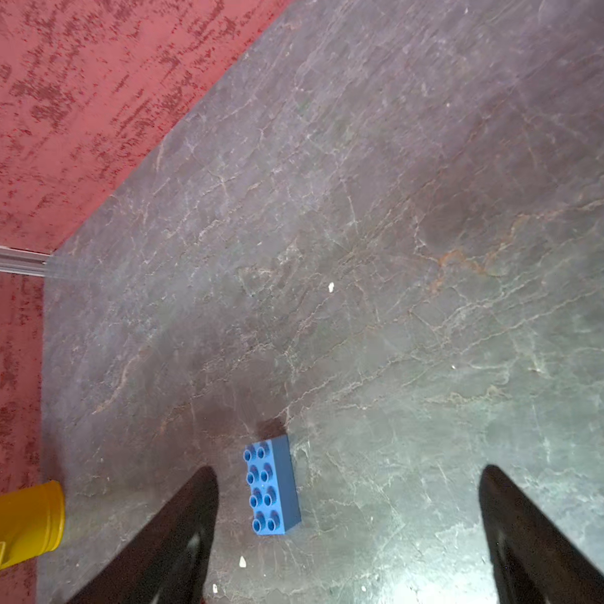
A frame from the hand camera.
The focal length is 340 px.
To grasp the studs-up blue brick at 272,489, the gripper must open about 37mm.
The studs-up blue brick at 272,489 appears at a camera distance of 264mm.
